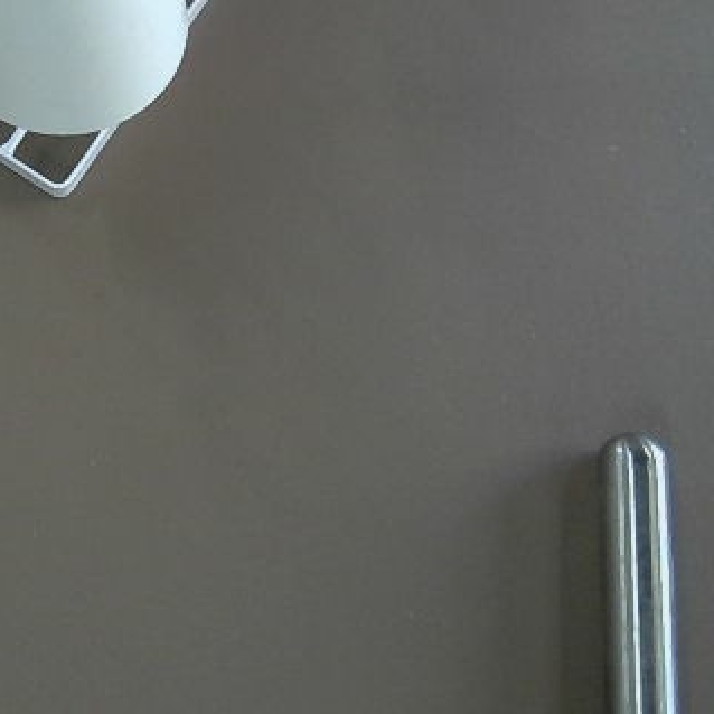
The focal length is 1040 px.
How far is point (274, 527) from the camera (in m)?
0.377
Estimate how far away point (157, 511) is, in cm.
37.5
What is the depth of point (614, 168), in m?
0.418
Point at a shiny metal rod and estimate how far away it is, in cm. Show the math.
Location: (632, 462)
Edges: (608, 612), (675, 610)
Span in pixels = √((675 - 608)² + (612 - 610)²) = 67 px
True span ≈ 2.3 cm
Distance = focal length · true span / span in pixels = 1040 · 2.3 / 67 = 35.7 cm
